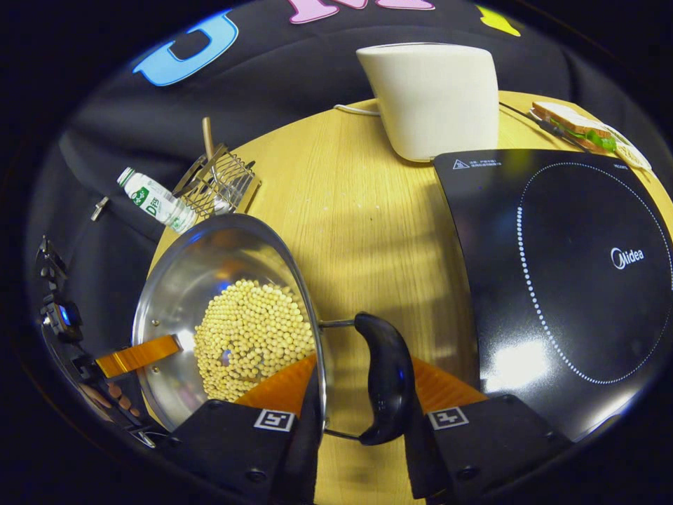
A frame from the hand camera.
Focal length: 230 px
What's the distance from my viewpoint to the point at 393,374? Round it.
roughly 3 in
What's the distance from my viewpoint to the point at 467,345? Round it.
roughly 5 in
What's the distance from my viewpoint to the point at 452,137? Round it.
roughly 7 in
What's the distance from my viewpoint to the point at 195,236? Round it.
roughly 8 in
